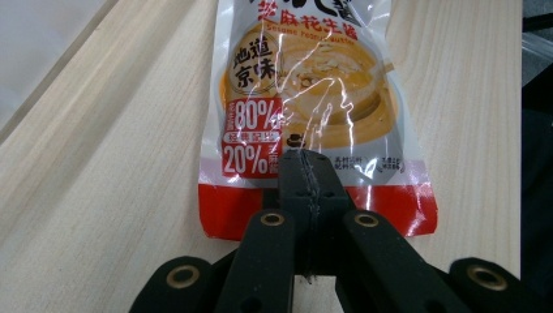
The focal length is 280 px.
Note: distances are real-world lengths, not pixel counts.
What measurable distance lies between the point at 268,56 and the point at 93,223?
0.089m

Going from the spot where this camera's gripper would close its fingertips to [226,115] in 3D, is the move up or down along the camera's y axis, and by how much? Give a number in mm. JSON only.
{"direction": "up", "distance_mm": 24}

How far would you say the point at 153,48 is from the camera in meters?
0.125

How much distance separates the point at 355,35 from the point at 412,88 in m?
0.043

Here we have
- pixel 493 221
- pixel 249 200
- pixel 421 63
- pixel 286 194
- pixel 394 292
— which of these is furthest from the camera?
pixel 421 63

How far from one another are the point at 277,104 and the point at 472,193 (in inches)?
3.84

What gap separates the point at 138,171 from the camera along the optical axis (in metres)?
0.107

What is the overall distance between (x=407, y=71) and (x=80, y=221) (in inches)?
6.19

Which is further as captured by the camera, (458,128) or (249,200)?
(458,128)

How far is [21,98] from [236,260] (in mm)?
105

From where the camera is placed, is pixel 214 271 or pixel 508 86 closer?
pixel 214 271

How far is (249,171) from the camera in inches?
3.94

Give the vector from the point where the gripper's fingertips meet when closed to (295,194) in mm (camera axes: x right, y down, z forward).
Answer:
(-5, 2, -42)

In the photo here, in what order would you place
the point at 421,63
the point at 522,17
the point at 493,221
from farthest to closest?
the point at 522,17, the point at 421,63, the point at 493,221

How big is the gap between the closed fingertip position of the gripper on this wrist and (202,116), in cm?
4.7

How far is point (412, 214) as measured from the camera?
108 millimetres

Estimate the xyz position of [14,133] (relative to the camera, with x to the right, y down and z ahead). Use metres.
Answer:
(-0.097, -0.009, 0.105)

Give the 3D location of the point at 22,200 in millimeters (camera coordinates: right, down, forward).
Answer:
(-89, 15, 98)

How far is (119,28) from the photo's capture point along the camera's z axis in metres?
0.125

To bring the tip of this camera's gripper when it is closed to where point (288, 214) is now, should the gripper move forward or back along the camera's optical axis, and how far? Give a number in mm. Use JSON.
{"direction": "back", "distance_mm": 47}

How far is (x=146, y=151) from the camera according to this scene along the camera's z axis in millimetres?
110

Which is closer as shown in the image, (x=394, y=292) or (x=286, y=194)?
(x=394, y=292)

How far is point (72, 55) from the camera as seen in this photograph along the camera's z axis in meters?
0.117

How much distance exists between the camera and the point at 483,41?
0.159m

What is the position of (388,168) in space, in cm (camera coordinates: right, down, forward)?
(4.3, 0.5, 11.0)

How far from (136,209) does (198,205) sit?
0.022m

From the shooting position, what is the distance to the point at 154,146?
111mm
